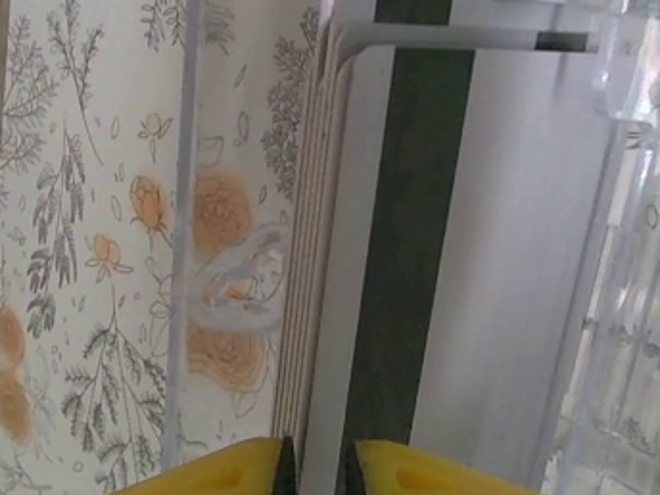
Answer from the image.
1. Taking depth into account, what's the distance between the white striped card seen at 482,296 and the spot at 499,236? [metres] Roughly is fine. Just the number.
0.01
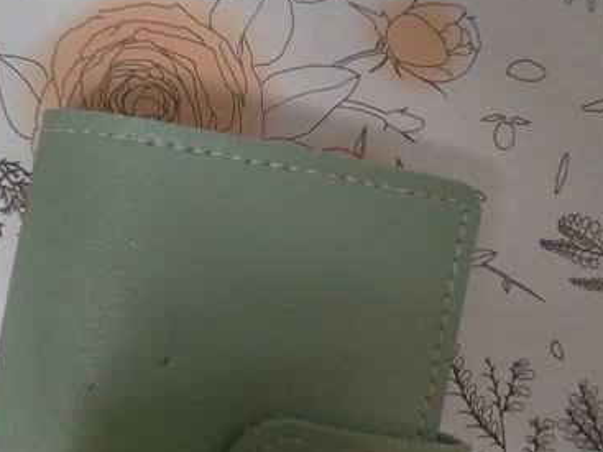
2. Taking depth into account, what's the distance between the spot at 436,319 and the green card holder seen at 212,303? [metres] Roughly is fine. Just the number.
0.04
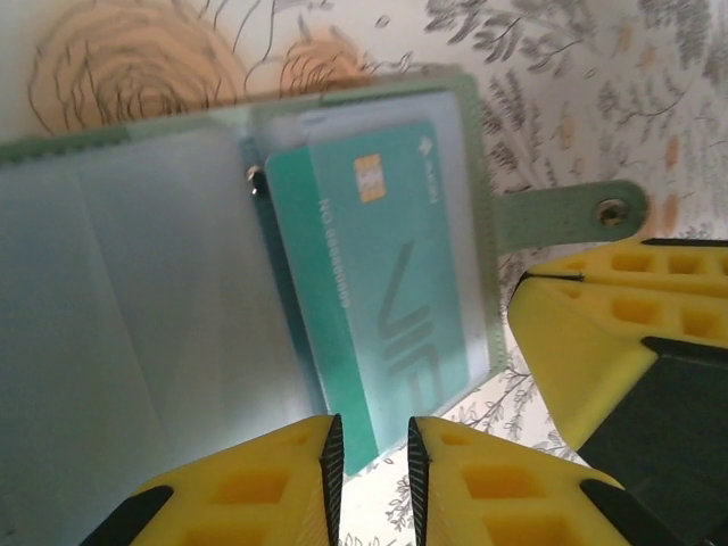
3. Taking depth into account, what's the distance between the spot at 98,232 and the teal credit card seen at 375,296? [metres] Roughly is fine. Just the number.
0.06
